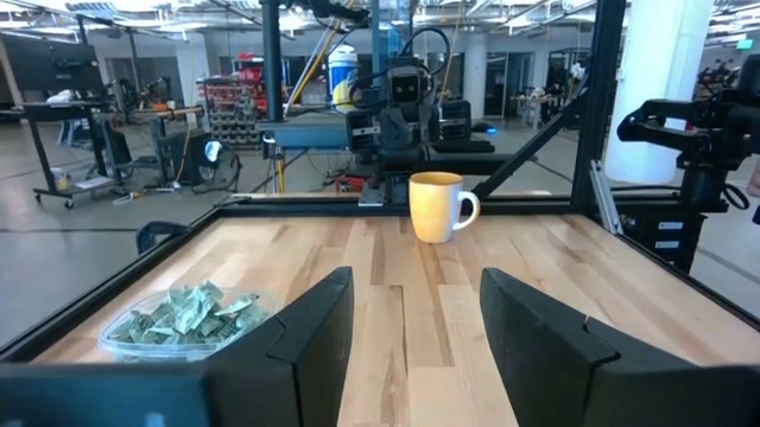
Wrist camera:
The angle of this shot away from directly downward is 67 deg.
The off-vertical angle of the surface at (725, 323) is 90 deg.
